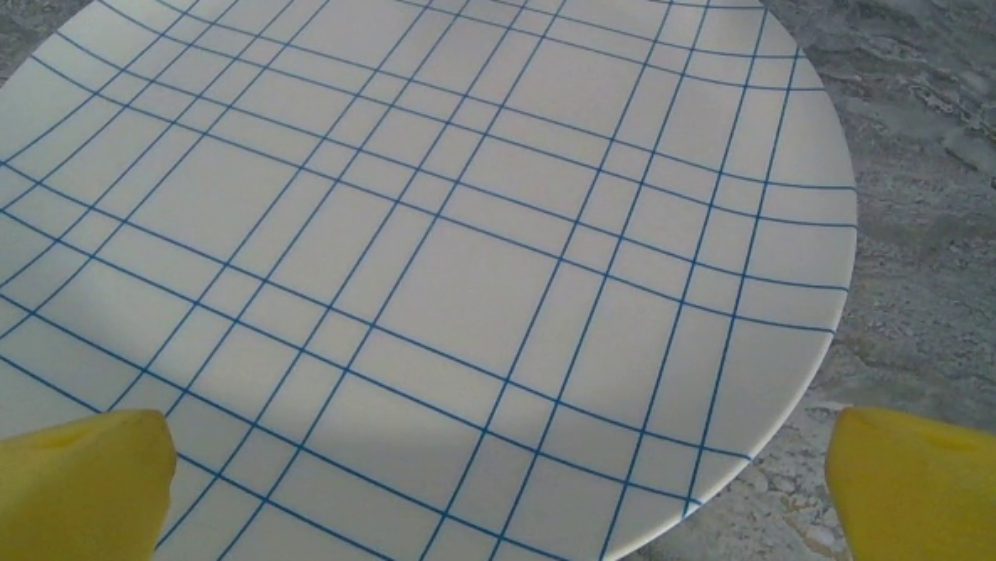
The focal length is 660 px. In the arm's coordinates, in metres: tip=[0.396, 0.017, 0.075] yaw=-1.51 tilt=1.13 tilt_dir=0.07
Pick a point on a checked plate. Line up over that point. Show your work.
Checked plate: pixel (430, 215)
Going straight down, the gripper lands at: (502, 528)
Error right in the picture ~ -0.020 m
Error up in the picture ~ 0.082 m
Picture right, in the arm's axes = (cos(yaw), sin(yaw)) = (cos(-1.51), sin(-1.51)) = (0.061, -0.998)
Picture up, in the arm's axes = (-sin(yaw), cos(yaw)) = (0.998, 0.061)
Move = error right * picture right + error up * picture up = -0.020 * (0.061, -0.998) + 0.082 * (0.998, 0.061) = (0.081, 0.025) m
Goal = tip + move = (0.396, 0.017) + (0.081, 0.025) = (0.477, 0.042) m
Length of the move = sqrt(0.081**2 + 0.025**2) = 0.085 m
Already lined up (within 0.02 m)? 0.085 >= 0.02, so no
